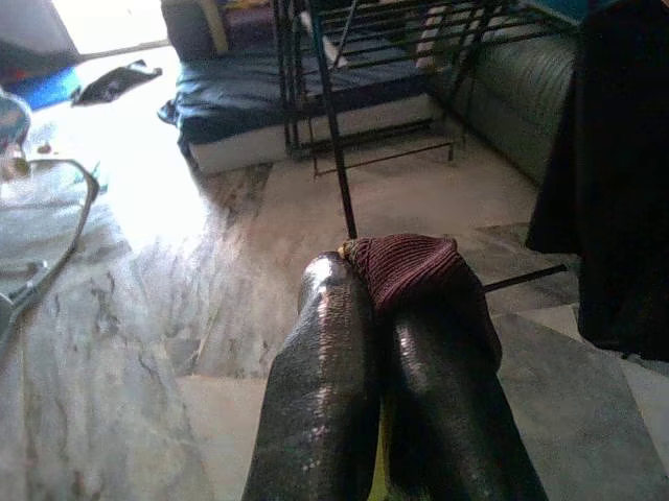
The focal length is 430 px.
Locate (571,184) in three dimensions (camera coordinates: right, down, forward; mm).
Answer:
(273, -79, 497)

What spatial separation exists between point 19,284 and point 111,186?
41.8 cm

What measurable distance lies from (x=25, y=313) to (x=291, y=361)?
1.194 m

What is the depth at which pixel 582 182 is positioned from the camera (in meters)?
0.455

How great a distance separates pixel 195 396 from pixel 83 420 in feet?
0.702

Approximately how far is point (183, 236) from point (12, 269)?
44.0 centimetres

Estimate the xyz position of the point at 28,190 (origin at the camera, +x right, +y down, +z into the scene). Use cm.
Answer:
(-98.5, -19.3, 133.9)

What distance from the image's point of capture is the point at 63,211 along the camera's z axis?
126.3 centimetres

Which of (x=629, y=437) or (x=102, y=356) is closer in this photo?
(x=629, y=437)

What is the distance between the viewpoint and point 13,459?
0.764 meters

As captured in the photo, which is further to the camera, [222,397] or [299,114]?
[299,114]

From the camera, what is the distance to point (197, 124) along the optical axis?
124.3 centimetres

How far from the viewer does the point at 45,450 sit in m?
0.772

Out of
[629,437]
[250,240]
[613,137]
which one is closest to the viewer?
[613,137]

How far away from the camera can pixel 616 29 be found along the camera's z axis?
1.243 feet

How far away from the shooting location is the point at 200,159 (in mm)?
1305

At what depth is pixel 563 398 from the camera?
793mm

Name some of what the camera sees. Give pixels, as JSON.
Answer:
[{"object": "dark mattress", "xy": [261, 110]}]
